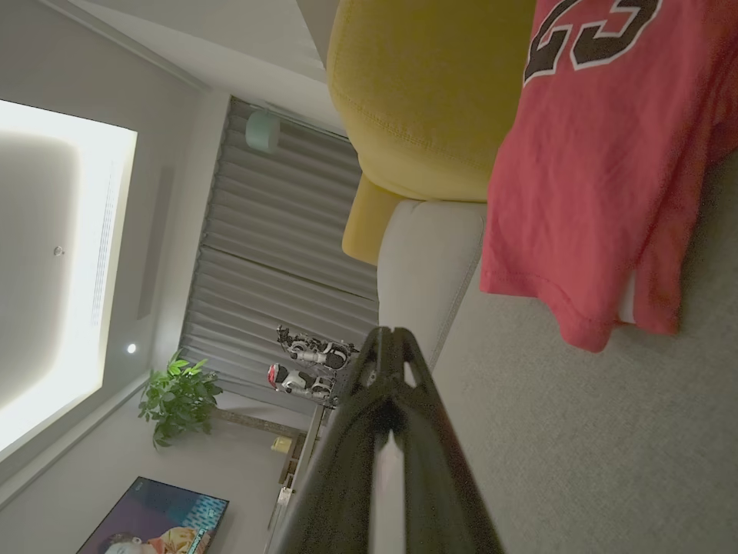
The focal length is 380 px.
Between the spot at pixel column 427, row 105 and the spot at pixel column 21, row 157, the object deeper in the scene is the spot at pixel column 21, row 157.
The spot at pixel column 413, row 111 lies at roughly 0.6 metres from the camera.
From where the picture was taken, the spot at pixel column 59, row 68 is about 2.2 metres away.
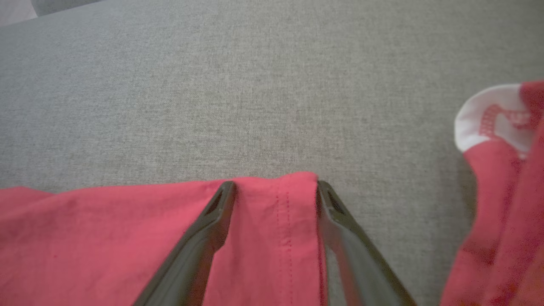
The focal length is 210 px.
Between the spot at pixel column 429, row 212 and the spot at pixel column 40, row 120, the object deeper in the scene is the spot at pixel column 40, row 120.
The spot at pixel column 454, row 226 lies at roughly 0.1 metres from the camera.
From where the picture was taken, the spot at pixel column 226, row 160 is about 0.1 metres away.
